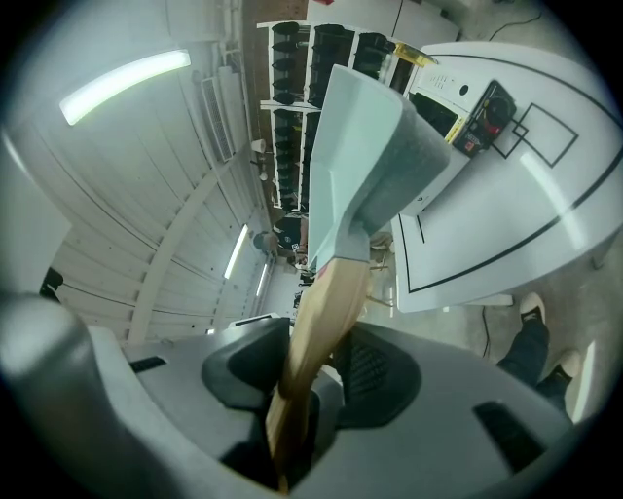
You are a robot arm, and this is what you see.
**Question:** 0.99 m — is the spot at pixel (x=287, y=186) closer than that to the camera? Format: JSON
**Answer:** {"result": false}

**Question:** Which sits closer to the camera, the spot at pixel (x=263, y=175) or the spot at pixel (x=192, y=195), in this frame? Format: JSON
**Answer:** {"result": "spot at pixel (x=192, y=195)"}

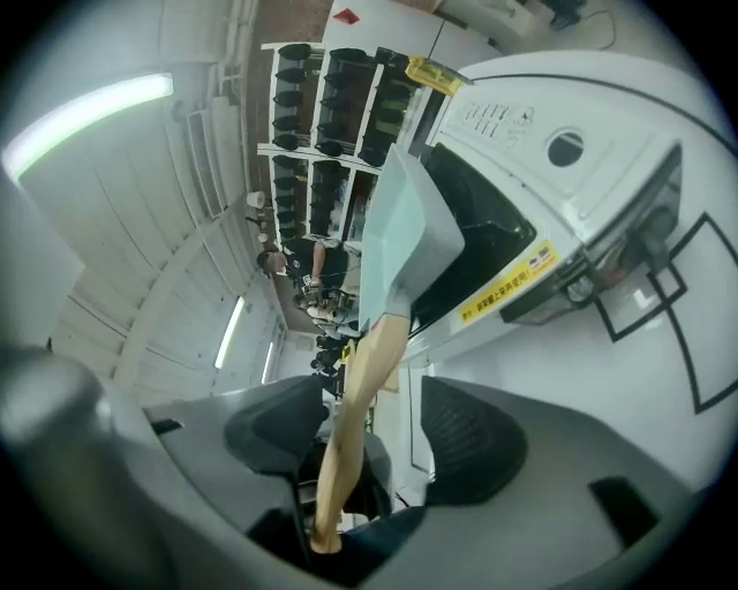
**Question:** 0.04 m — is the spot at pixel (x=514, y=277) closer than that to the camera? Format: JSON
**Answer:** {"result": false}

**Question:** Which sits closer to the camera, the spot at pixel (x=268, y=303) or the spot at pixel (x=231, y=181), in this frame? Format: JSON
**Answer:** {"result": "spot at pixel (x=231, y=181)"}

